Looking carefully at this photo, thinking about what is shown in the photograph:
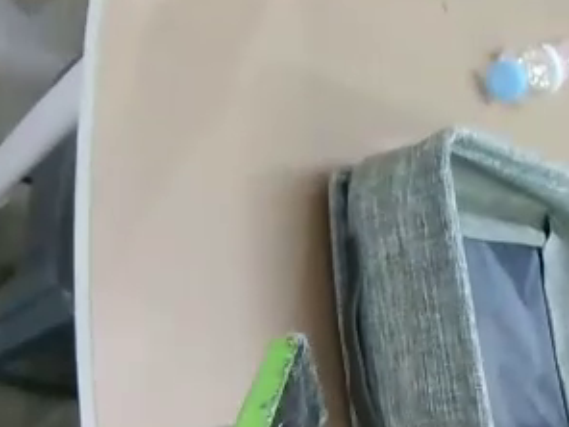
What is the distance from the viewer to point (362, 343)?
375 mm

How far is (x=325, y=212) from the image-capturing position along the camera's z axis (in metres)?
0.415

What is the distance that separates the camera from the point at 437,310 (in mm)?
343

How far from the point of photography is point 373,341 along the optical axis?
1.206 ft

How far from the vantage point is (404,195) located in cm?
36.6

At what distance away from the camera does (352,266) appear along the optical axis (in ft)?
1.274
